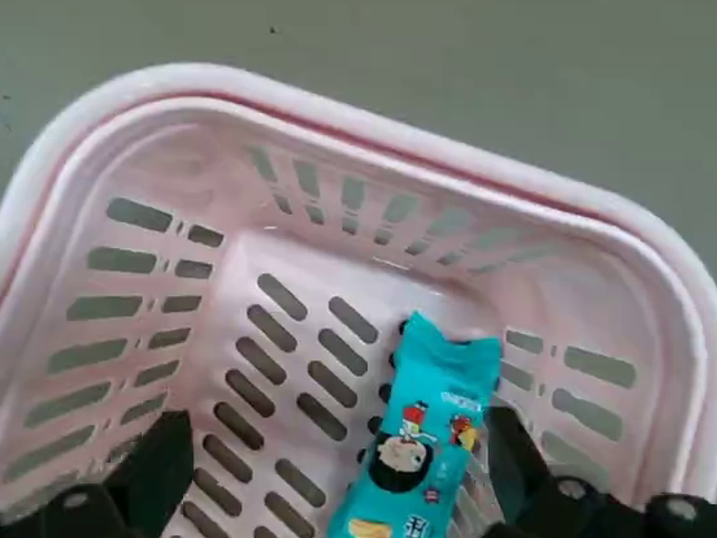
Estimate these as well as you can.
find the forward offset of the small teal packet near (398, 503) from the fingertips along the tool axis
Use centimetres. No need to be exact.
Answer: 8cm
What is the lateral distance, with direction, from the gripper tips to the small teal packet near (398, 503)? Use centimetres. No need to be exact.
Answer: 2cm to the right
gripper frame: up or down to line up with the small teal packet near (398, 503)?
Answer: down
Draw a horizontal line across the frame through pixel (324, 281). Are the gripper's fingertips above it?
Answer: no
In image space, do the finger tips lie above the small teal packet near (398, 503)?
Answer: yes
